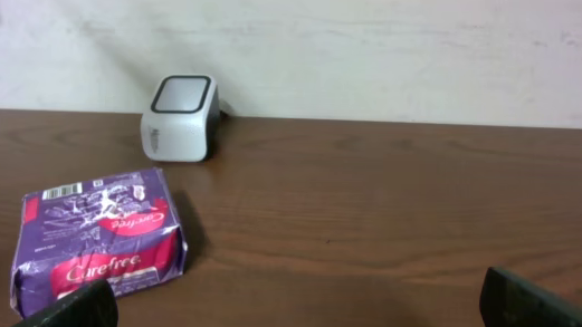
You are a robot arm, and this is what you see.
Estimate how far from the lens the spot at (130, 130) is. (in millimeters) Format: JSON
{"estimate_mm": 583}
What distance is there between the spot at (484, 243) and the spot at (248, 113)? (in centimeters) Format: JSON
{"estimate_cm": 41}
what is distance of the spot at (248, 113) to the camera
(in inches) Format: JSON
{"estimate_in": 24}
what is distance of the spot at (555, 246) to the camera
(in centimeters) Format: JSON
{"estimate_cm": 34}
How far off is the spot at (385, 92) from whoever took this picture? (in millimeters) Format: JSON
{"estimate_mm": 579}
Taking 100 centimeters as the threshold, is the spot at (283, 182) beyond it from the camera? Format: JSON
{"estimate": false}
